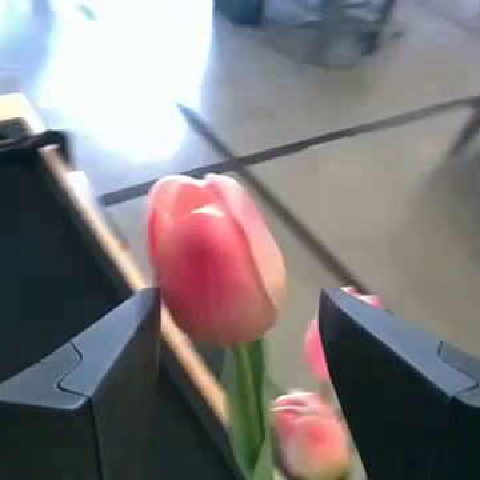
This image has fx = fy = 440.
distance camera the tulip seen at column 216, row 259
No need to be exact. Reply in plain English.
Maybe 0.10 m.
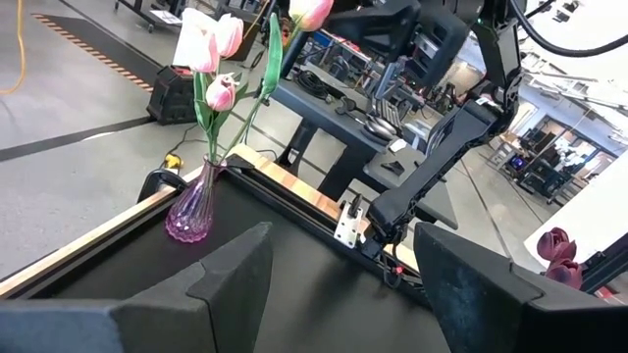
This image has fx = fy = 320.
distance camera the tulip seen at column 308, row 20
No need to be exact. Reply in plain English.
Maybe 0.29 m.
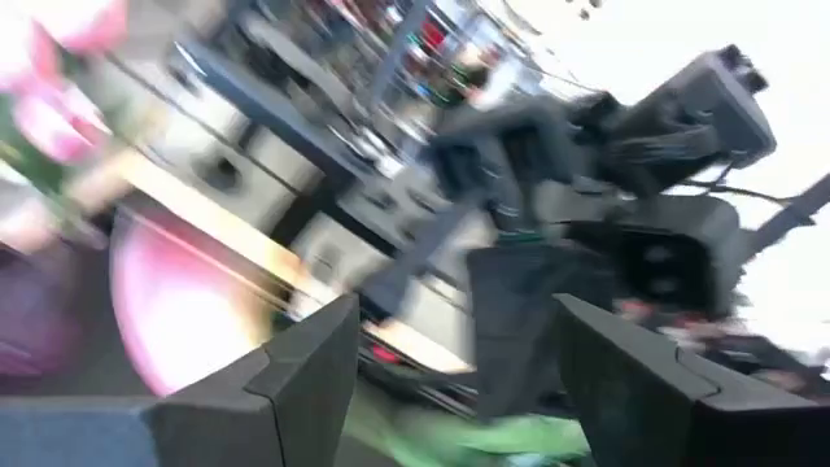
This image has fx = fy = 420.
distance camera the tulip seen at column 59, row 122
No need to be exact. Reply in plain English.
Maybe 0.22 m.
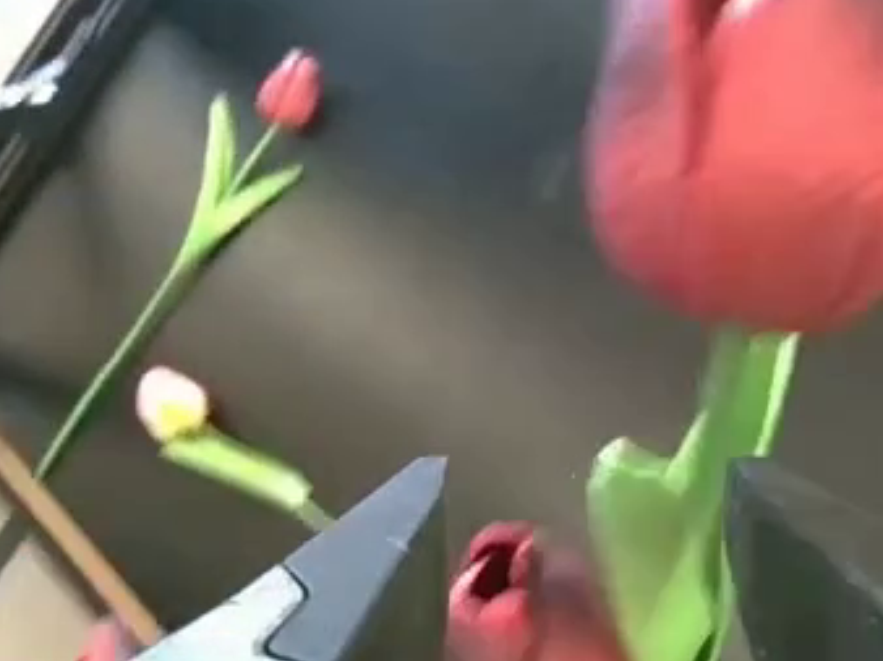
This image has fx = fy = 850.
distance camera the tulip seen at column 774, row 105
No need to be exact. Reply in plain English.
Maybe 0.09 m.
